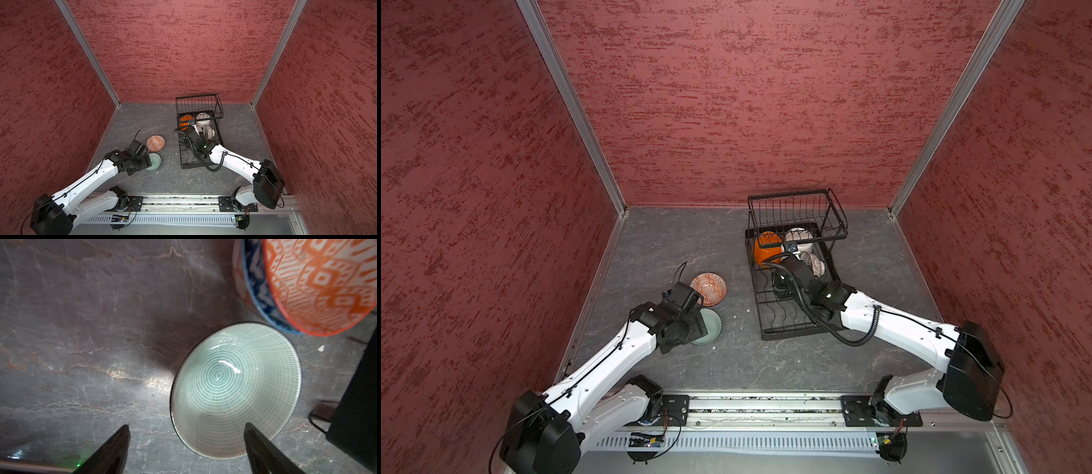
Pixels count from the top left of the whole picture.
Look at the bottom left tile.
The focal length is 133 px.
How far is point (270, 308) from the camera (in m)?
0.087
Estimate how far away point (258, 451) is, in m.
0.077
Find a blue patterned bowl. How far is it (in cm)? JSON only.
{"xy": [255, 285], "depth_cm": 8.4}
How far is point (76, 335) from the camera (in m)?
0.128
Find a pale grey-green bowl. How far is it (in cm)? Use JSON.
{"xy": [234, 389], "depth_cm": 15.4}
